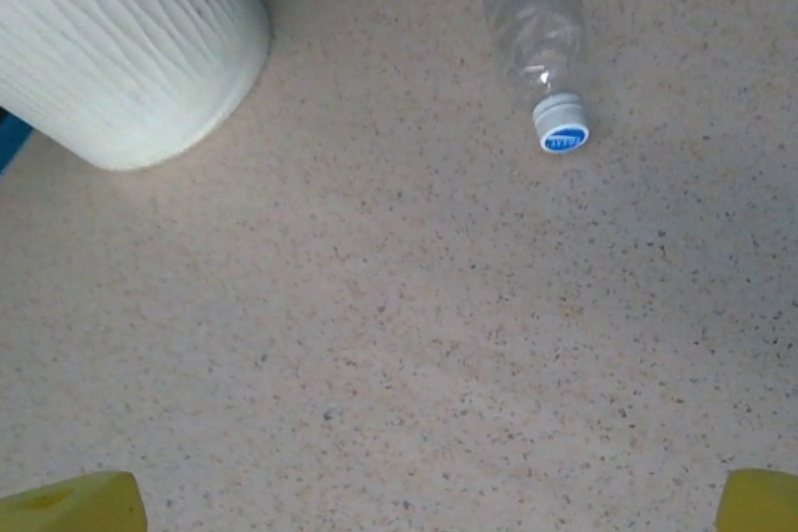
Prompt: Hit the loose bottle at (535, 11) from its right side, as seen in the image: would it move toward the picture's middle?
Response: yes

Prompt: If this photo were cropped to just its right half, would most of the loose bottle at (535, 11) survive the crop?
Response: yes

